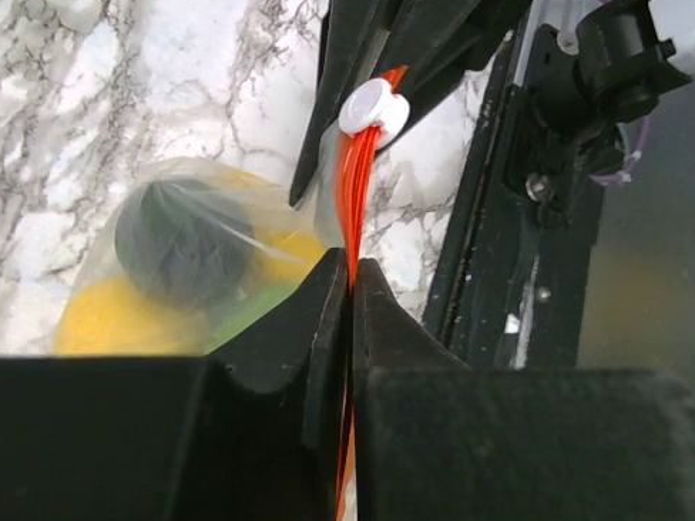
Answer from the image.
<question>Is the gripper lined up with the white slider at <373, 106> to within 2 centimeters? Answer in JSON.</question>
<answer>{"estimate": false}</answer>
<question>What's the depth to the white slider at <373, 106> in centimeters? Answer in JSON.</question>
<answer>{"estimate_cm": 13.4}</answer>
